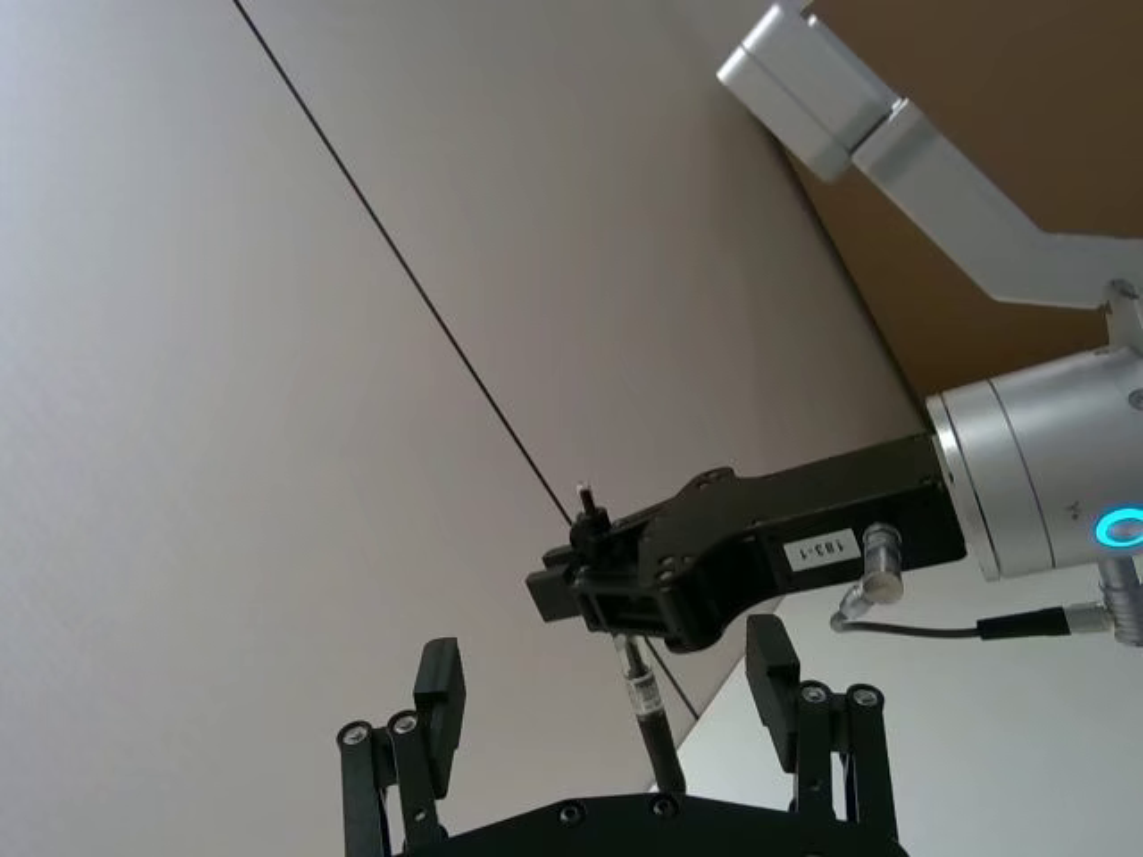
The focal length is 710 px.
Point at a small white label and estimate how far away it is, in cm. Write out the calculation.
Location: (827, 549)
Edge pixels: (788, 557), (856, 542)
Size in pixels = √((856 - 788)² + (557 - 542)²) = 70 px
Physical size ≈ 2.0 cm
Distance from the camera = focal length · physical size / size in pixels = 710 · 2.0 / 70 = 20.3 cm
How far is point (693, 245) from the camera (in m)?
0.773
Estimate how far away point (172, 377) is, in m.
0.445
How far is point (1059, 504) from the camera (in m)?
0.177
